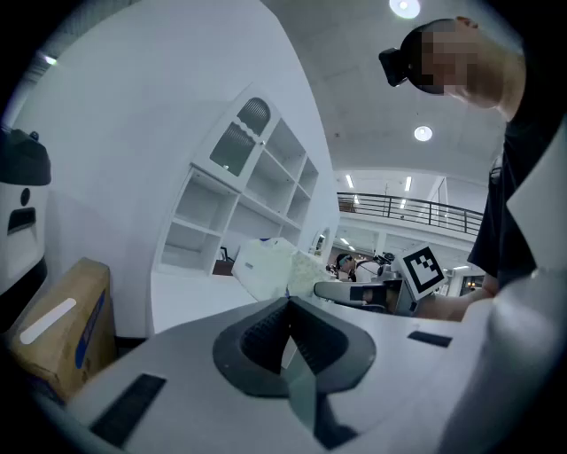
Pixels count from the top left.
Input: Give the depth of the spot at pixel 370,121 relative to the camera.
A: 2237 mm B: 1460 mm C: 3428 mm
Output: C
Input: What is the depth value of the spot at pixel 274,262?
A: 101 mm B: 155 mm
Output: B
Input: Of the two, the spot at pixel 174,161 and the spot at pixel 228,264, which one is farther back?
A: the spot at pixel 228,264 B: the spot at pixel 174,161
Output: A
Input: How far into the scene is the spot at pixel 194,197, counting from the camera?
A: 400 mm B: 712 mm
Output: B
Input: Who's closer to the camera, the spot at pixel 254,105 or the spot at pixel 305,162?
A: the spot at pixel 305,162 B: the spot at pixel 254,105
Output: B
